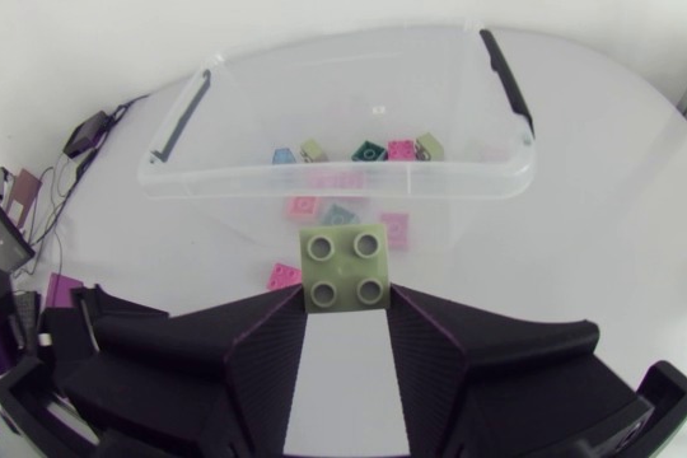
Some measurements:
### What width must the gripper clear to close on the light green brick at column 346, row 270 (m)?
0.030 m.

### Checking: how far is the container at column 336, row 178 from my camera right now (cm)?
14.6 cm.

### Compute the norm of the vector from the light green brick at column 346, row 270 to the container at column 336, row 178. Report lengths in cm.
6.0 cm.

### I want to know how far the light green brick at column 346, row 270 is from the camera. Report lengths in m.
0.099 m.

